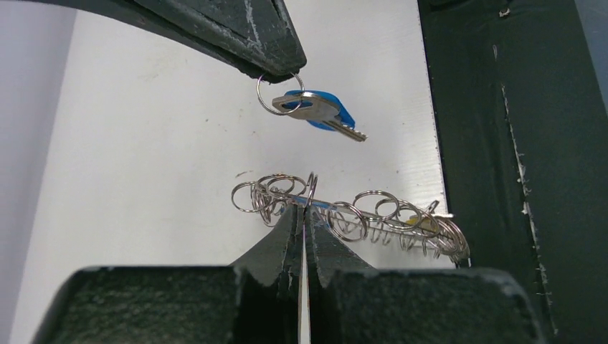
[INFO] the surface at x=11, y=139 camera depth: 56 centimeters
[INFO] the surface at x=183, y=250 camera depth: 40 centimeters
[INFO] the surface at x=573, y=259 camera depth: 24 centimeters
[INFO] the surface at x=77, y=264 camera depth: 49 centimeters
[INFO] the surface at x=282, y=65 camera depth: 11 centimeters
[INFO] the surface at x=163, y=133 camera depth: 47 centimeters
